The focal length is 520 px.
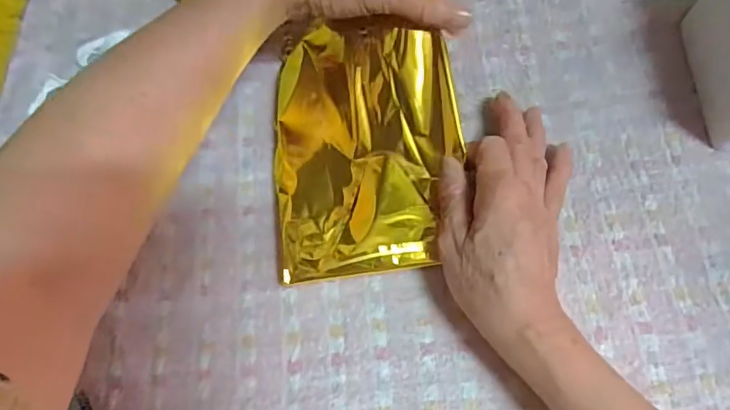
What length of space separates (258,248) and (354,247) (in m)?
0.071

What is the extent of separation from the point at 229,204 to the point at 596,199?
268 millimetres

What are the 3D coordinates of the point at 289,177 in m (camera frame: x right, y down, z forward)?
(-0.055, -0.020, 0.378)

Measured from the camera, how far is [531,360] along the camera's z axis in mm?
288

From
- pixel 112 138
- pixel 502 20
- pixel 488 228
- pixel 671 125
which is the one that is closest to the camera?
pixel 112 138

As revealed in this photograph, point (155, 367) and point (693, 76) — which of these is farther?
point (693, 76)

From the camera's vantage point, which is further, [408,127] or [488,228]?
[408,127]

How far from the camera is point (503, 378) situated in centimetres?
33.4

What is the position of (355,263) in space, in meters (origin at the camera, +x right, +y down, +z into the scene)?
(-0.007, 0.040, 0.354)

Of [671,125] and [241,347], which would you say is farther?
[671,125]

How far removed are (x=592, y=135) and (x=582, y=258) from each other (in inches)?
3.80

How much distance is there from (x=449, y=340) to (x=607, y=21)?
0.290 meters

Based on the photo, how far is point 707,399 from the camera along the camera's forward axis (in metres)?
0.320

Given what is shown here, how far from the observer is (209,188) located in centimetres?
38.9

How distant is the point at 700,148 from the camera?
0.381 meters

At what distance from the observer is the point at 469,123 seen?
402mm

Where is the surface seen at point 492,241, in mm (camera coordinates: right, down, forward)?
(75, 21, 303)

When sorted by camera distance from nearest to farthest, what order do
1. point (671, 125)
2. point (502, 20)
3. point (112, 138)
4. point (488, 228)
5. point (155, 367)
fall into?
1. point (112, 138)
2. point (488, 228)
3. point (155, 367)
4. point (671, 125)
5. point (502, 20)

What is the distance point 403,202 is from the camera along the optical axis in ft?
1.191

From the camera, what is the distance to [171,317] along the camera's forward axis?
1.174 feet

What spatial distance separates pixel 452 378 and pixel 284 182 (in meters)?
0.178

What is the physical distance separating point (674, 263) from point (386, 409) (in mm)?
218

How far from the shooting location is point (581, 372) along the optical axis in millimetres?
281
